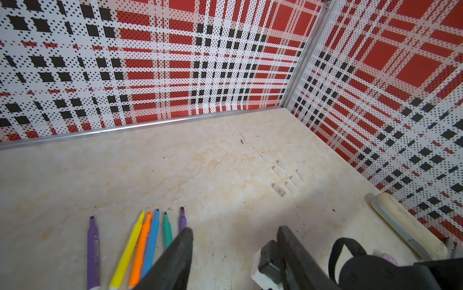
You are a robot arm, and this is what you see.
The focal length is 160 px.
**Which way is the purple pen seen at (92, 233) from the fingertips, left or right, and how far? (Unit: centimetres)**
left 25.6

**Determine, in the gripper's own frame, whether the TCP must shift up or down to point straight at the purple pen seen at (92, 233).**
down

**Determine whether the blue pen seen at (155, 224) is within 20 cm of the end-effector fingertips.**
no

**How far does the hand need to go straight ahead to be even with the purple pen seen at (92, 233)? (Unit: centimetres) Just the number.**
13.1

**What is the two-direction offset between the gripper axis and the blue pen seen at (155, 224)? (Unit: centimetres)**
left 15.9, down 19.5

